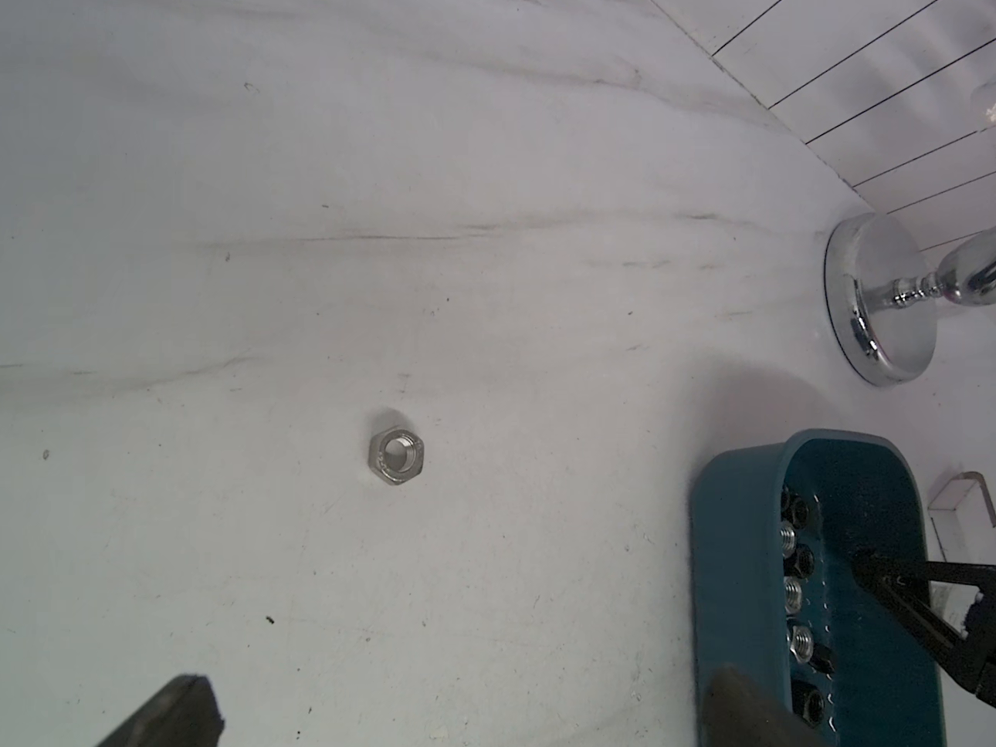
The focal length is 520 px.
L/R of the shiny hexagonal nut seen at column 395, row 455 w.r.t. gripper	Left
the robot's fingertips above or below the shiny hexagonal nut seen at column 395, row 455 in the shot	Below
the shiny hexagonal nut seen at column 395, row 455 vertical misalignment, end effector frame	Down 47mm
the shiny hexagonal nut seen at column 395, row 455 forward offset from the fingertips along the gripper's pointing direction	148mm
